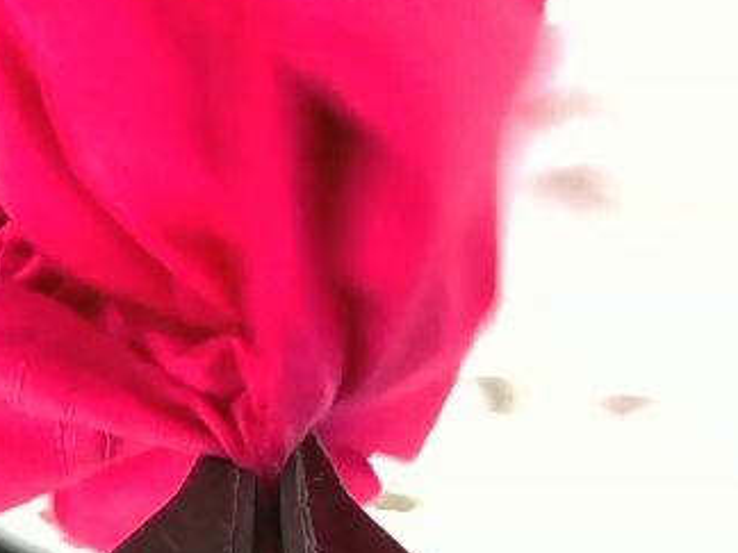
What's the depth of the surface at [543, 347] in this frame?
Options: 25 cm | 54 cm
25 cm
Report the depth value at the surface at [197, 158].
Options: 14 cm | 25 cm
14 cm
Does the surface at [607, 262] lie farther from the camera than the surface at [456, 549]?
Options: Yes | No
No
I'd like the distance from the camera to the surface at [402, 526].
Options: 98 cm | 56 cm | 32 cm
32 cm
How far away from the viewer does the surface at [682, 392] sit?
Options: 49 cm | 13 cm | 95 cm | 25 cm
25 cm
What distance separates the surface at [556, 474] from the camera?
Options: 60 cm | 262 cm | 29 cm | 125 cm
29 cm
